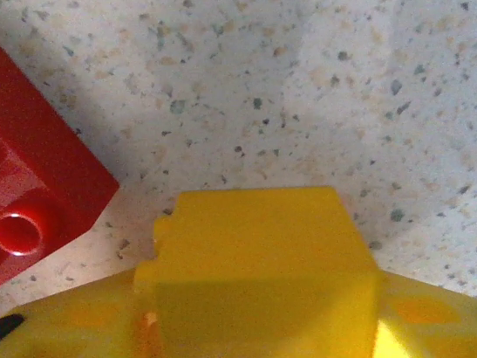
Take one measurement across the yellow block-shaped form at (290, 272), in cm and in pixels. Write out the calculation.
Physical size ≈ 4.5 cm
Opposite edges: (136, 272), (378, 272)
Size in pixels = 378 − 136 = 242 px
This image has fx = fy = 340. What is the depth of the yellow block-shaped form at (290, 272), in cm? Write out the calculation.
Distance from the camera = focal length × physical size / size in pixels = 340 × 4.5 / 242 = 6.3 cm
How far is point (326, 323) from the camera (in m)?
0.064
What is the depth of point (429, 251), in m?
0.094
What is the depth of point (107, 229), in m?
0.088
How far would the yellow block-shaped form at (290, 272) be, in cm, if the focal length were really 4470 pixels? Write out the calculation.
Distance from the camera = focal length × physical size / size in pixels = 4470 × 4.5 / 242 = 83.1 cm
